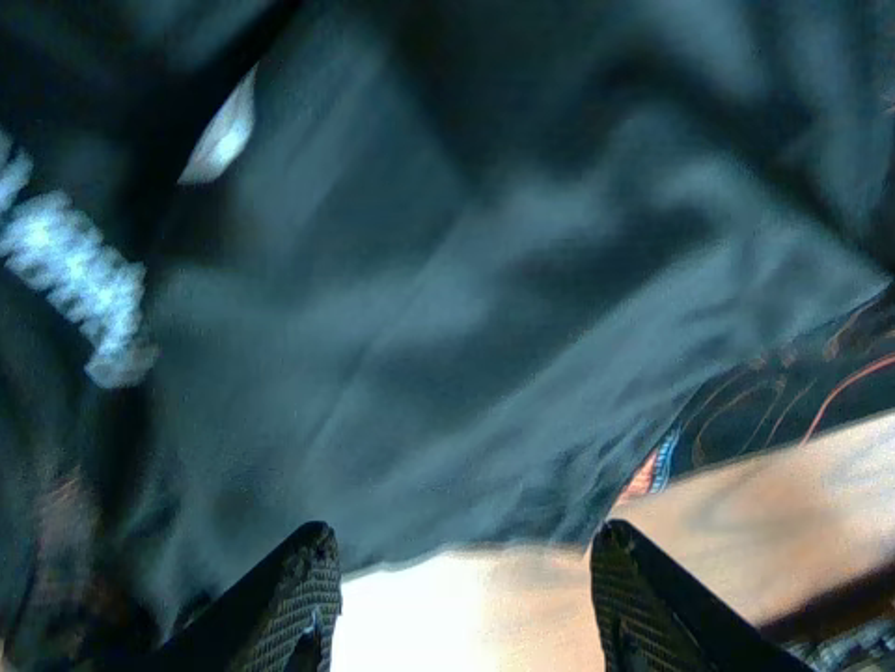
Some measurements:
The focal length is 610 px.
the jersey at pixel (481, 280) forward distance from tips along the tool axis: 8 cm
